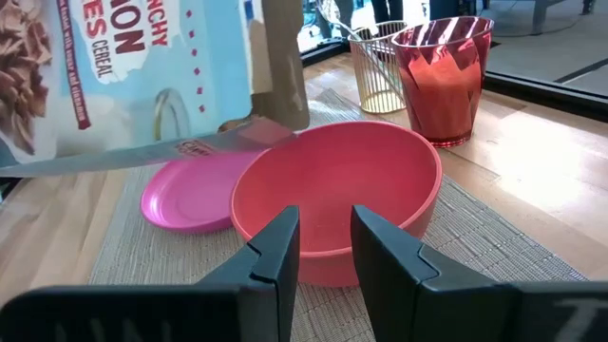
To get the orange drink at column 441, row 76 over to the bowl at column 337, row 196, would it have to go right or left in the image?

left

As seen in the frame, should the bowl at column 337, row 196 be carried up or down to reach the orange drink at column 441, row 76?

up

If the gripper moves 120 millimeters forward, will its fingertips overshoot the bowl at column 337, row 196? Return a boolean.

False

